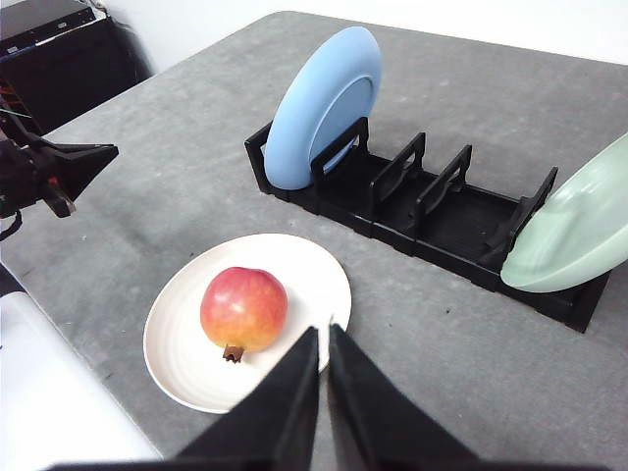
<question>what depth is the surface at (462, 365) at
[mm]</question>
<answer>383 mm, roughly.</answer>
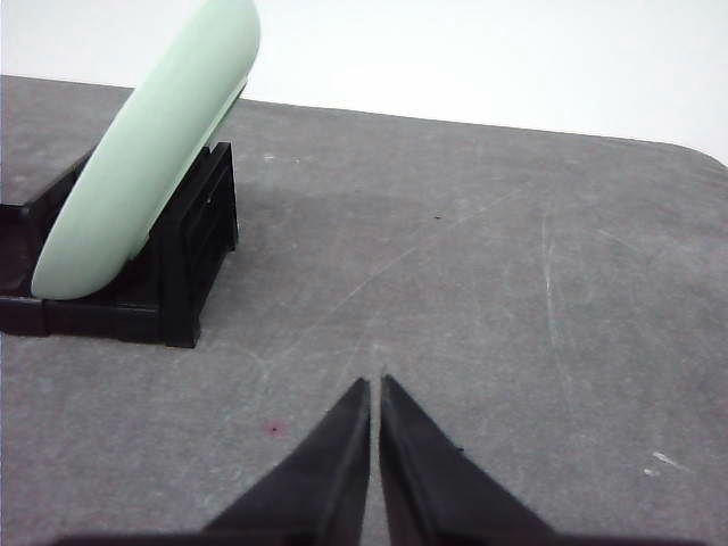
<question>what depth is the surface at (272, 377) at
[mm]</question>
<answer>280 mm, roughly.</answer>
